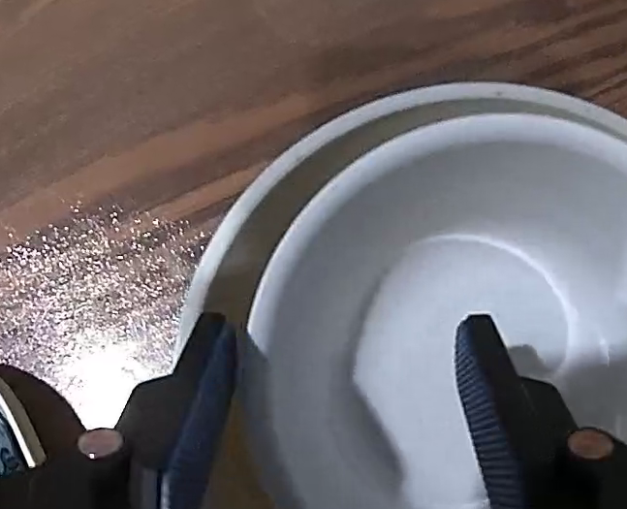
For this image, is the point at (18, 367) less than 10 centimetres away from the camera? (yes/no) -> No
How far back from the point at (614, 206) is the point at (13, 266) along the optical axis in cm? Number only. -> 6.8
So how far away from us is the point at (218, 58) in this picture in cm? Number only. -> 21.5
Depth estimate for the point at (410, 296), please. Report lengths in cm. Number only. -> 14.5
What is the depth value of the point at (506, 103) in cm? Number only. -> 13.4
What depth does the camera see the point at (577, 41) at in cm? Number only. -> 20.9
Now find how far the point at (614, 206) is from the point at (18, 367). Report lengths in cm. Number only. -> 18.6
